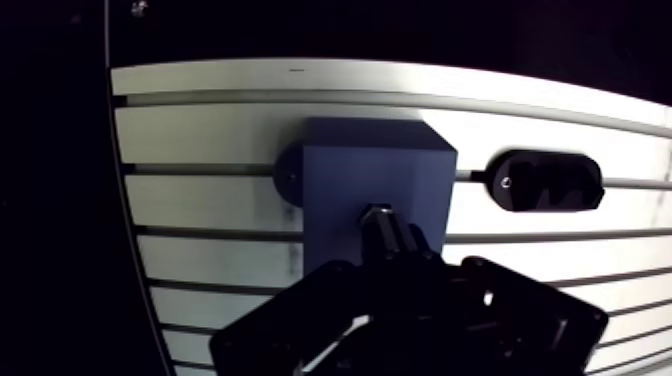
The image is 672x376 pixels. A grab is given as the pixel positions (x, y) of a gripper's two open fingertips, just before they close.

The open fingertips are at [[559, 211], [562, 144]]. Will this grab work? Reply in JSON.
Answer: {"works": true}

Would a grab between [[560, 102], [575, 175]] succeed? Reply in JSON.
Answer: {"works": false, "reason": "finger_hits_object"}

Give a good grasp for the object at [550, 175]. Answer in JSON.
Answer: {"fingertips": [[546, 136], [554, 218]]}

